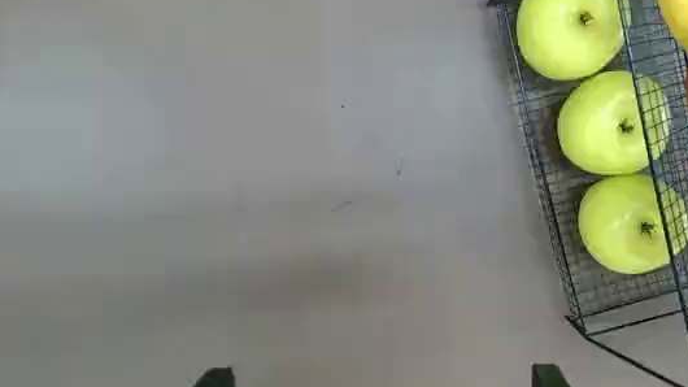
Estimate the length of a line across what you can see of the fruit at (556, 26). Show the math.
Physical size ≈ 10.0 cm
Endpoints: (517, 33), (619, 15)
Size in the image = √((619 − 517)² + (33 − 15)²) = 104 px
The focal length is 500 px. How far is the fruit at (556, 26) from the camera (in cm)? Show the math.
Depth = focal length × physical size / size in the image = 500 × 10.0 / 104 = 48.1 cm
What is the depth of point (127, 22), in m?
0.569
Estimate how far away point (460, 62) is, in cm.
58.6
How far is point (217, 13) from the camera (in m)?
0.571
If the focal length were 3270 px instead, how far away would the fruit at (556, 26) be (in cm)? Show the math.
Depth = focal length × physical size / size in the image = 3270 × 10.0 / 104 = 314.4 cm
